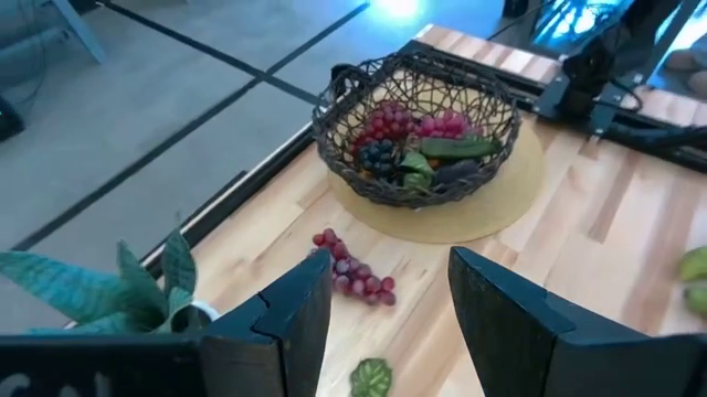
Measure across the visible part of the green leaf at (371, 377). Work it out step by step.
Physical span ≈ 4.8 cm
Edge pixels: (350, 377), (391, 377)
Span in pixels = 391 − 350 = 41 px
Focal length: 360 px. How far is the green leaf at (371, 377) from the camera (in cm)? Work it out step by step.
Distance from the camera = focal length × physical span / span in pixels = 360 × 4.8 / 41 = 42.1 cm
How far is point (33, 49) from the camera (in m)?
2.53
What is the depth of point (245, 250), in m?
0.54
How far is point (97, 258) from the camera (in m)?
1.54
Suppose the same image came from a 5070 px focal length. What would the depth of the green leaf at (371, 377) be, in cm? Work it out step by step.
Distance from the camera = focal length × physical span / span in pixels = 5070 × 4.8 / 41 = 593.6 cm
